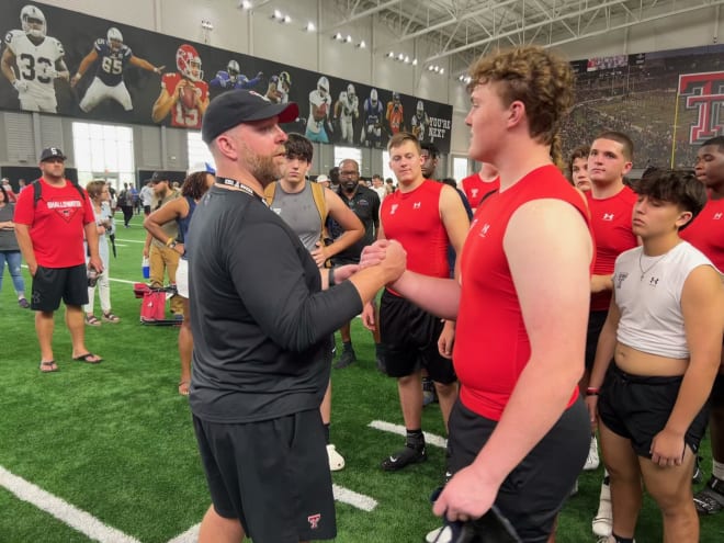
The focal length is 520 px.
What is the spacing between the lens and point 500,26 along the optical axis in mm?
27672

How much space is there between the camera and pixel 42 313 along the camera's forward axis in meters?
5.05

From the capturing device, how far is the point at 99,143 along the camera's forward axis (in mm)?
20531

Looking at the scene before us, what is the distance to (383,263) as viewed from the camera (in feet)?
5.74

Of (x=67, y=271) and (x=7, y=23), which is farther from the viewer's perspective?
(x=7, y=23)

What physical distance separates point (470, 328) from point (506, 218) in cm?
33

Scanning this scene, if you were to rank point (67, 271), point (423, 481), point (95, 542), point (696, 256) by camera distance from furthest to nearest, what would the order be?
point (67, 271) → point (423, 481) → point (95, 542) → point (696, 256)

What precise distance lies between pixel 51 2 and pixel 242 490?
1916cm

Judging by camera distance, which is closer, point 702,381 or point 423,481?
point 702,381

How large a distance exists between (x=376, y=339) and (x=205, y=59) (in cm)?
1776

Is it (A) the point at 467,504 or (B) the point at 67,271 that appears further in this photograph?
(B) the point at 67,271

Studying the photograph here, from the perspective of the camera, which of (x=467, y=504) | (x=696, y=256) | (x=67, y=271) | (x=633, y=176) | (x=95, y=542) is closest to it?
(x=467, y=504)

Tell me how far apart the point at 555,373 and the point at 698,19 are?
32.0 meters

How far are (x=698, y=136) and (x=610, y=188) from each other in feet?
85.1

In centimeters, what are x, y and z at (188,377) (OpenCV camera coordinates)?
(-153, 93, 459)

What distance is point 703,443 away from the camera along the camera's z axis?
12.4 ft

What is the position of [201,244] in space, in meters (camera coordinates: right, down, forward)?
(-0.51, -0.09, 1.65)

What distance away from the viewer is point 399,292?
184 cm

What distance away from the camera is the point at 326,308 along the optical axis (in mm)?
1551

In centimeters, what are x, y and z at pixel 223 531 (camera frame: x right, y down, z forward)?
(-51, 96, 194)

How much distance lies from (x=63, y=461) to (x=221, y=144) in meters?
2.79

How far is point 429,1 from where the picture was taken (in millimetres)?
25531

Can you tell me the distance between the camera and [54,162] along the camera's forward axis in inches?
193
